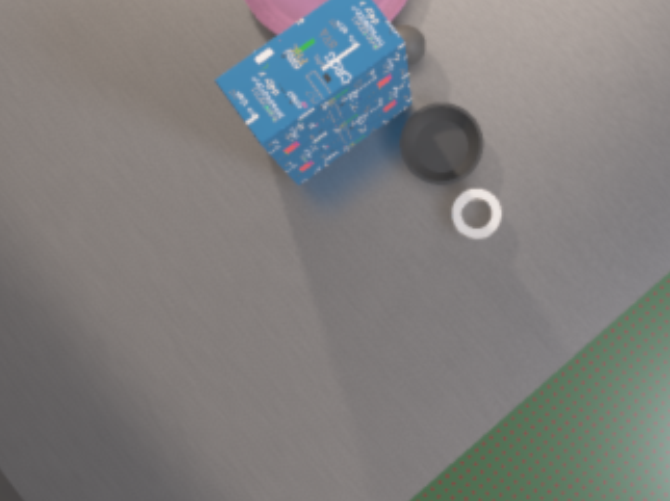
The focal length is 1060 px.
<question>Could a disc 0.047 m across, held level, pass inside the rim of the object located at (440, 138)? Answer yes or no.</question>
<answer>Yes</answer>
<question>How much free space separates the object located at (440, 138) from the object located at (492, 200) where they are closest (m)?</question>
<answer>0.012</answer>
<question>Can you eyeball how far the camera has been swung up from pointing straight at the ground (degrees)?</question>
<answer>7</answer>
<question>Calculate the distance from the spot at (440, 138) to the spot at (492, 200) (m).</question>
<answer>0.087</answer>
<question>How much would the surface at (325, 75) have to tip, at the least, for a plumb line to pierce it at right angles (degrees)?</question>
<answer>0</answer>
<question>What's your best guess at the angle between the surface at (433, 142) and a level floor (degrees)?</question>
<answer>0</answer>
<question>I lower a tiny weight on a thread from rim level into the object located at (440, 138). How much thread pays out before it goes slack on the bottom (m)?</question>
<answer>0.016</answer>
